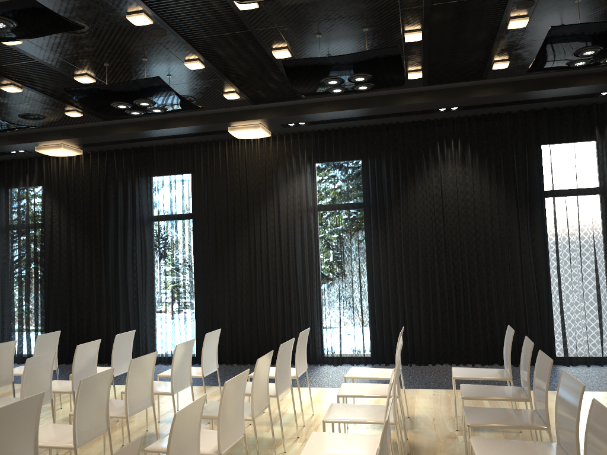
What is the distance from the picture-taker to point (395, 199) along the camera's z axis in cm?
748

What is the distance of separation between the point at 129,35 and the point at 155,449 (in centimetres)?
358

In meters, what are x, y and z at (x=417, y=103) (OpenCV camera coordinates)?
(1.47, -1.60, 6.82)

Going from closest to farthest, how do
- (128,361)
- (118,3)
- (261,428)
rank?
(118,3), (261,428), (128,361)

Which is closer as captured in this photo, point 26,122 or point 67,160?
point 26,122

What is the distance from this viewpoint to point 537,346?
6.91 meters

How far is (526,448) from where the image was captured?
2904 millimetres

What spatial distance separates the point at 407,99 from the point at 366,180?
1367mm

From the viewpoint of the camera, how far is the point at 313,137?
7822 millimetres

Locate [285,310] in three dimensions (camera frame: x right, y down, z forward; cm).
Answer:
(-27, 123, 776)

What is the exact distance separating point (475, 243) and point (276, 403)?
347 cm

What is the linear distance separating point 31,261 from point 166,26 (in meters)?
5.85

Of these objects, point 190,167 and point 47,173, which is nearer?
point 190,167

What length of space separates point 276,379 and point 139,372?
3.57ft

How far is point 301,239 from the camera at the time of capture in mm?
7885

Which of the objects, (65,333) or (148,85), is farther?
(65,333)

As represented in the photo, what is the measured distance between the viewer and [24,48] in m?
4.99

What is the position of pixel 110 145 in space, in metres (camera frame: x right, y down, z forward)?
(-3.09, -1.32, 8.43)

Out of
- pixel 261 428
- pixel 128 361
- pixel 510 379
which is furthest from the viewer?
pixel 128 361

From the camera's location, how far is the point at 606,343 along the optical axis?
690 cm

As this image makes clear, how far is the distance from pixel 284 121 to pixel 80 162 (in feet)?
12.2

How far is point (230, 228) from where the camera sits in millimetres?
8009

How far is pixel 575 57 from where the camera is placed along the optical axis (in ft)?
15.3
